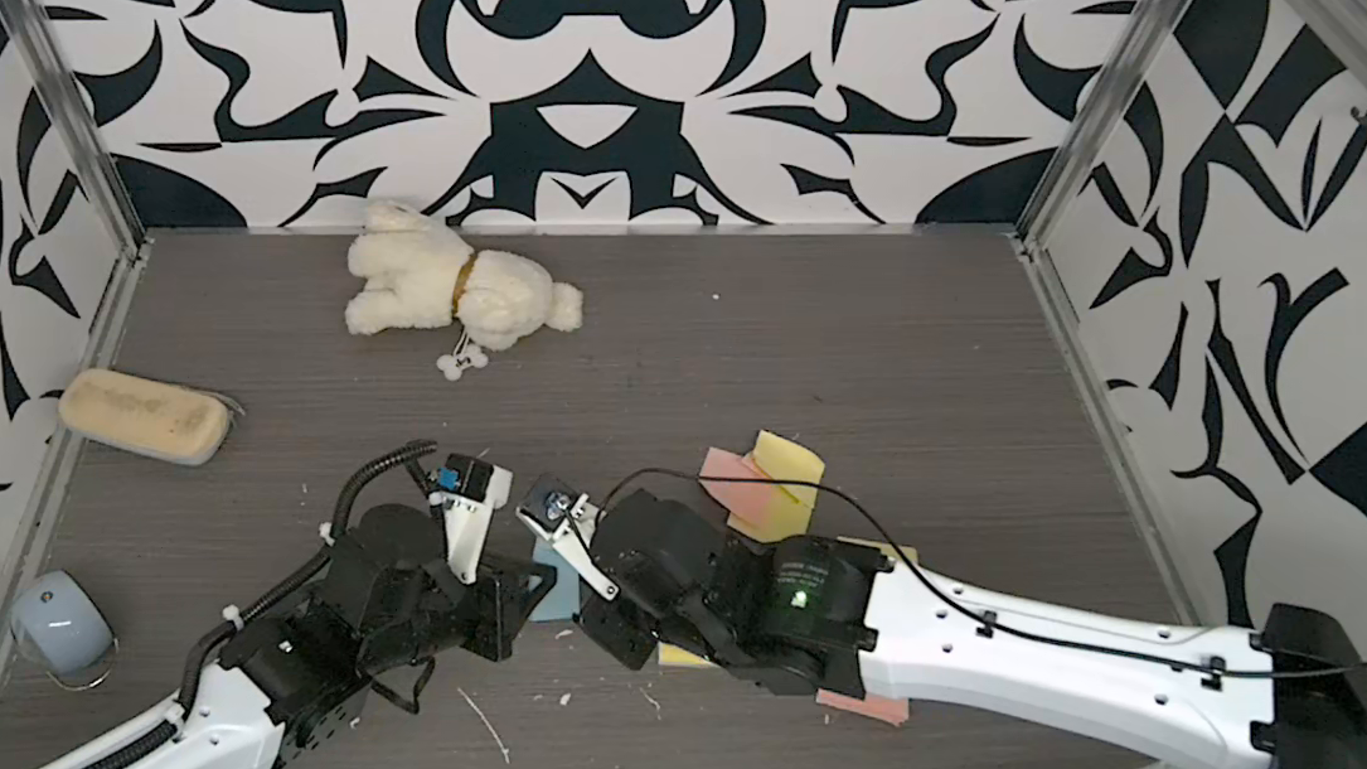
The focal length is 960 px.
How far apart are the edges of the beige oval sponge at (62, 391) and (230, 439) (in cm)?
19.0
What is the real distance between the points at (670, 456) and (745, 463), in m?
0.080
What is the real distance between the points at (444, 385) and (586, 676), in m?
0.358
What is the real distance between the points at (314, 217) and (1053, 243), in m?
0.963
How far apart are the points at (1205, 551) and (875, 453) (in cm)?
32.8
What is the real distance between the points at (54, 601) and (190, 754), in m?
0.370
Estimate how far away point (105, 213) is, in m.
1.193
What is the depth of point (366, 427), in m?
1.076
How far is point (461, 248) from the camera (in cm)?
109.0
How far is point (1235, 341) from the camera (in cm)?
92.0
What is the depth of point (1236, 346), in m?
0.917
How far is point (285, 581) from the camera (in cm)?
64.0
